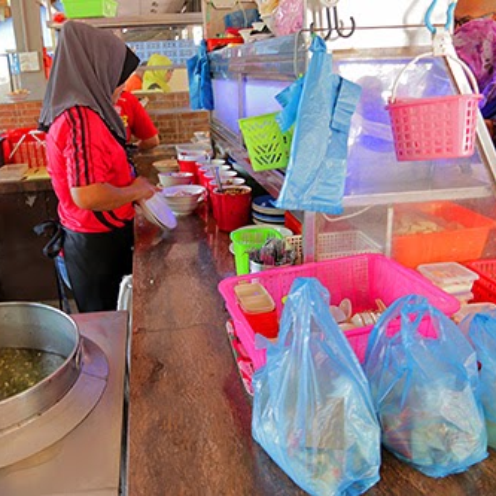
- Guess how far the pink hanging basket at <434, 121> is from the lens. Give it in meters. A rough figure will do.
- 1.2 m
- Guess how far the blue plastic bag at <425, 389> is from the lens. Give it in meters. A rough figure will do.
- 0.9 m
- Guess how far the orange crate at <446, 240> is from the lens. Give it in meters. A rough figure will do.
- 1.5 m
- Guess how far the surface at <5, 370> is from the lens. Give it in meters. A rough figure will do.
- 1.3 m
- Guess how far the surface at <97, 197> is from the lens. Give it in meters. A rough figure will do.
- 1.9 m
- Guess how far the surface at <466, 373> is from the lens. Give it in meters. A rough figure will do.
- 0.9 m
